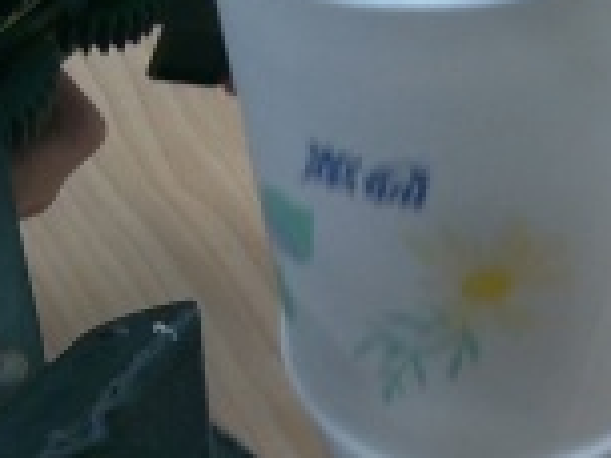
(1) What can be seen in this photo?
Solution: A white cup with a printed design, a light wood-grain surface, and dark gripper parts are in view.
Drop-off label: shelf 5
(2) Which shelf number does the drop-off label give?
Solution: The drop-off label gives shelf 5.
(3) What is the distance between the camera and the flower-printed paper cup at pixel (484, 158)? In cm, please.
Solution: Roughly 9 cm.
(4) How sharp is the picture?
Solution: Quite blurry and low in detail.
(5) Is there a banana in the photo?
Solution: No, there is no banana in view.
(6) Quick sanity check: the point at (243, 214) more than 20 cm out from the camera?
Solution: yes
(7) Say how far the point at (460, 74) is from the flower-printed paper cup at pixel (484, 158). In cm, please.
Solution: It's about 1 cm.
